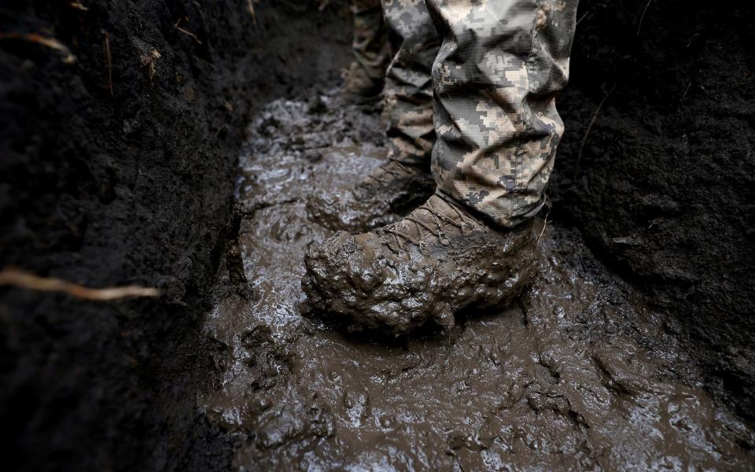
(1) What distance is the mud clump on boot near (418, 271) from the camera at? (Unit: centimeters) Format: JSON
Solution: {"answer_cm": 62.9}
(2) Which one is more in the foreground, point (394, 1) or point (643, 96)? Format: JSON
Solution: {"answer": "point (643, 96)"}
(3) Find the depth of point (541, 10). (Unit: centimeters) Format: JSON
Solution: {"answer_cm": 57.8}
(4) What's the camera's distance to point (538, 81)? (Unit: centimeters) Format: JSON
Solution: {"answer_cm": 60.0}
